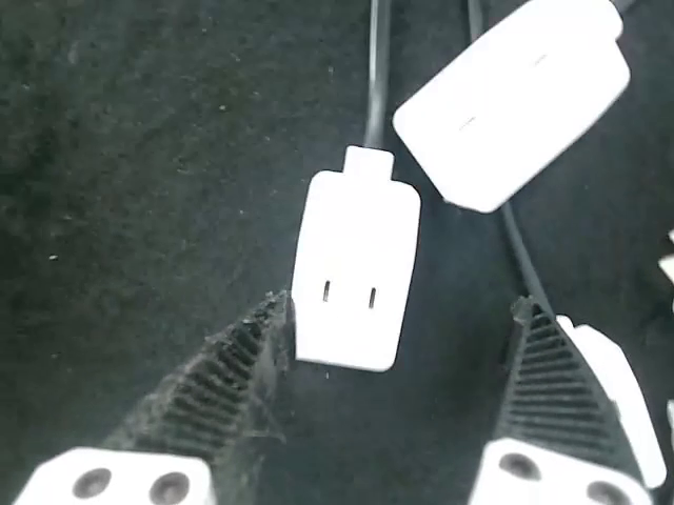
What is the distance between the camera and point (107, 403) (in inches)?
5.94

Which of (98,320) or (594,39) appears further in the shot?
(98,320)

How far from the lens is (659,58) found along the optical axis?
12.7 cm

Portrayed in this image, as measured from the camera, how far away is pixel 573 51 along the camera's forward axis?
0.107m

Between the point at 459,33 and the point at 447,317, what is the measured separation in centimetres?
8.0

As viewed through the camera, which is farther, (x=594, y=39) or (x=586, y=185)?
(x=586, y=185)

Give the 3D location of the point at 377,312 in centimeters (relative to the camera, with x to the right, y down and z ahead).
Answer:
(1.2, 1.7, 12.3)

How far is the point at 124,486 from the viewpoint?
2.80 inches

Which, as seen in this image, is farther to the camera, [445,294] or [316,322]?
[445,294]

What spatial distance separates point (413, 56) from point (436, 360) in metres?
0.090

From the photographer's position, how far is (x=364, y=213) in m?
0.118

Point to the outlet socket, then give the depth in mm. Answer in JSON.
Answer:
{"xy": [353, 276], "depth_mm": 121}

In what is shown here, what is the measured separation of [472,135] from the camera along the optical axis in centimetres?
10.9

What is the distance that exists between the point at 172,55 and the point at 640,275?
14.7 cm

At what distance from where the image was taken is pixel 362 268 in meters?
0.121

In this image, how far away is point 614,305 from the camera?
147mm

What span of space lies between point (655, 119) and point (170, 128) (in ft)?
0.434

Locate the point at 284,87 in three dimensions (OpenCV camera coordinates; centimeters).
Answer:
(-1.2, -4.2, 12.6)

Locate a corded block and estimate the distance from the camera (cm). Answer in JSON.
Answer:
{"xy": [516, 100], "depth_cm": 10.8}
